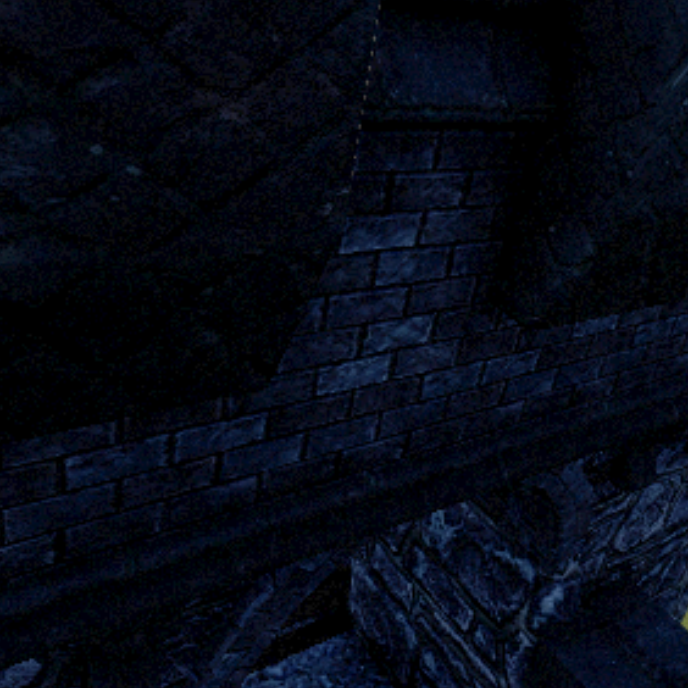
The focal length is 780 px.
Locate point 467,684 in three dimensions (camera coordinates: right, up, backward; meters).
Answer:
(1.15, -3.11, -7.28)

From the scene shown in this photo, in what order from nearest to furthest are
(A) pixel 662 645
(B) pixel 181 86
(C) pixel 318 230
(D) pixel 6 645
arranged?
(B) pixel 181 86 < (C) pixel 318 230 < (D) pixel 6 645 < (A) pixel 662 645

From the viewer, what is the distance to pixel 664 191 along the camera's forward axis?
270 centimetres

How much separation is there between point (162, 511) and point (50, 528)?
0.40 metres

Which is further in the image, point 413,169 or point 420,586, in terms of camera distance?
point 420,586

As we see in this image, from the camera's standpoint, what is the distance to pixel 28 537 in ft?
8.53

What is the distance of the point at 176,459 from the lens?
110 inches

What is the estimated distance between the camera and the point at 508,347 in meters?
3.57

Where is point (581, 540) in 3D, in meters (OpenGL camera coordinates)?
(1.87, -1.52, -6.12)

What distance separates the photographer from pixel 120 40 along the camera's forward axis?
1460mm

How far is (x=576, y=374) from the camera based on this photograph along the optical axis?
4025mm

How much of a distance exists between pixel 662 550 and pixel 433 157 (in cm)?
609

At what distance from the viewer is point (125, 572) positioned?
2.84m

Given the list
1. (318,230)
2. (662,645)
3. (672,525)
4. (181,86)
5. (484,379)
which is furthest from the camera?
(672,525)

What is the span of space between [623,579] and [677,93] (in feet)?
18.8

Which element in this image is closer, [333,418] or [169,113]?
[169,113]

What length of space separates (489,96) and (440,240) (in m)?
0.58

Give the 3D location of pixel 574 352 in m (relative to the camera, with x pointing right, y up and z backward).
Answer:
(1.17, -0.03, -3.91)

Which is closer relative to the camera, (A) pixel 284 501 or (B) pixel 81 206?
(B) pixel 81 206

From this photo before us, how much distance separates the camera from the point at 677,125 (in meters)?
2.55

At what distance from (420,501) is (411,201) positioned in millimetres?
1749

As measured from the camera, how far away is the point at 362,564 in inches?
334

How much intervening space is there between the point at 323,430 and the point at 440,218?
0.96m
